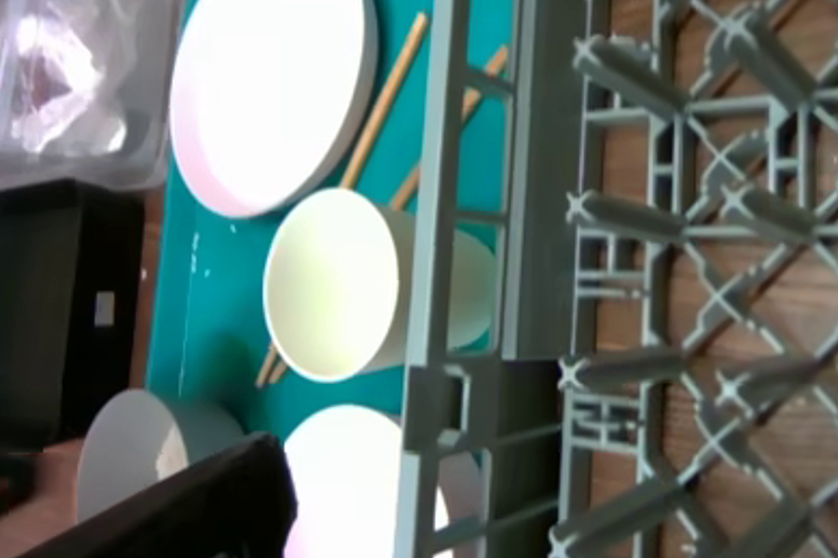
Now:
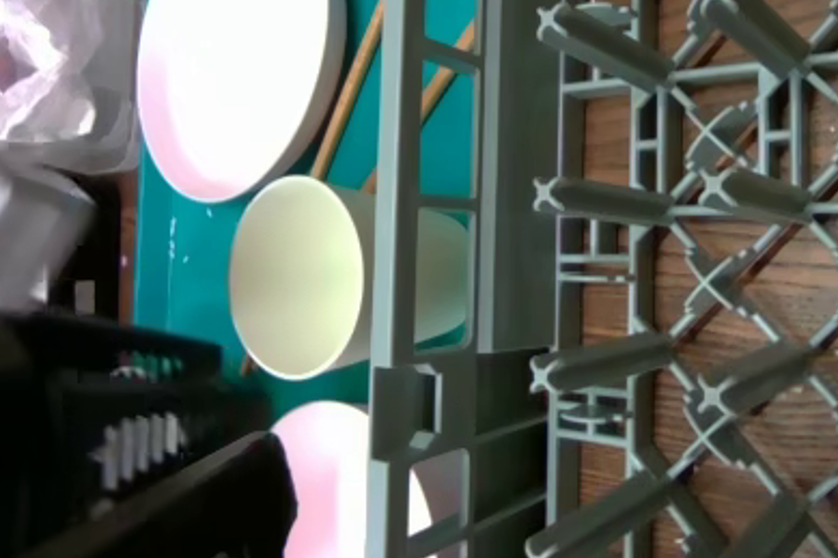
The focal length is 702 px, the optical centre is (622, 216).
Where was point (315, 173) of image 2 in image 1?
[345, 188]
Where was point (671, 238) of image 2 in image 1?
[683, 258]
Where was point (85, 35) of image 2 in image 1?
[121, 58]
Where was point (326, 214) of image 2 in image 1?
[364, 224]
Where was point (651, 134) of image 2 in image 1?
[668, 160]
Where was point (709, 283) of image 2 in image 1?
[722, 297]
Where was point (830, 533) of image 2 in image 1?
[830, 537]
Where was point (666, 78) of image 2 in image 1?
[683, 109]
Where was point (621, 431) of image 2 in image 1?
[633, 439]
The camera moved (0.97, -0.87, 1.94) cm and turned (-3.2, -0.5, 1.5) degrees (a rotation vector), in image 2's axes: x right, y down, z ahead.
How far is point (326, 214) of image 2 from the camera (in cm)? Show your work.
Same point in image 1: (364, 224)
Lens distortion: small
Corrected for the turn = (364, 224) rotated by (3.2, 0.5, -1.5) degrees = (371, 191)
Parallax in x = 371 - 326 = 45 px
Pixels from centre = 371 - 622 = -251 px
Depth = (focal length * move right - pixels from centre * move ahead) / parallax = (702 * 0.97 - (-251) * 1.94) / 45 = (680.94 - (-486.94)) / 45 = 1167.88 / 45 = 26.0 cm
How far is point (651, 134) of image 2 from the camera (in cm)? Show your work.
Same point in image 1: (668, 160)
Lens distortion: small
Corrected for the turn = (668, 160) rotated by (3.2, 0.5, -1.5) degrees = (672, 119)
Parallax in x = 672 - 651 = 21 px
Pixels from centre = 672 - 622 = 50 px
Depth = (focal length * move right - pixels from centre * move ahead) / parallax = (702 * 0.97 - 50 * 1.94) / 21 = (680.94 - 97) / 21 = 583.94 / 21 = 27.8 cm
